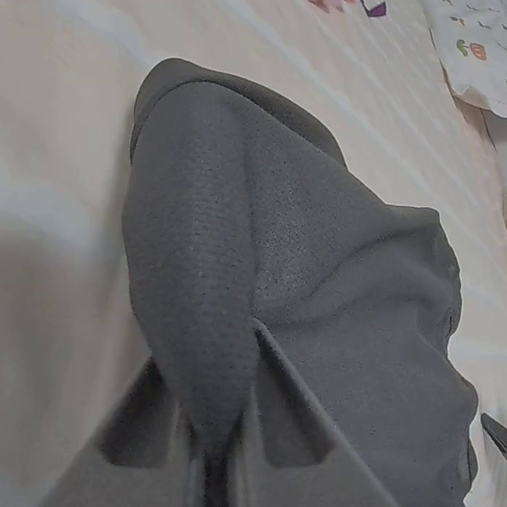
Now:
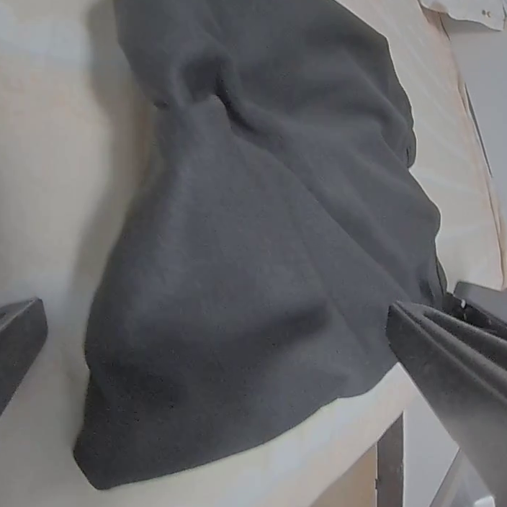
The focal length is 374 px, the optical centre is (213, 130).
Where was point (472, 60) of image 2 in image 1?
out of view
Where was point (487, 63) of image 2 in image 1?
out of view
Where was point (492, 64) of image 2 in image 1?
out of view
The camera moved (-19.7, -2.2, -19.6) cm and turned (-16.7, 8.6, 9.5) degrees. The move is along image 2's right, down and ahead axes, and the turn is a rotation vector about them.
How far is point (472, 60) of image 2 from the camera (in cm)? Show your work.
Same point in image 1: out of view, so can't triangulate
Depth ~ 104.2 cm
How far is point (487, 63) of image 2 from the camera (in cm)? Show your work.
Same point in image 1: out of view, so can't triangulate
Depth ~ 100.6 cm
